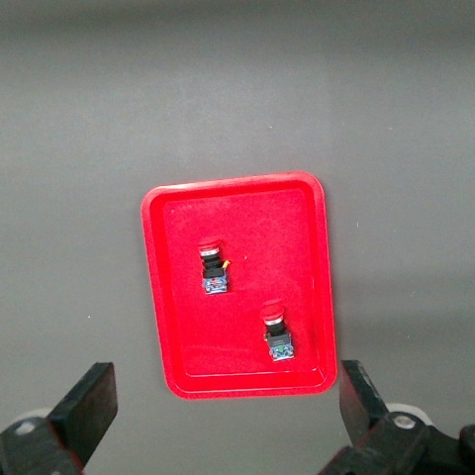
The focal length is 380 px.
The axial distance from the jaws to the shallow red plastic tray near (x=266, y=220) is 0.412 metres.
The arm's lateral step to align the jaws with the shallow red plastic tray is 0.029 metres right.
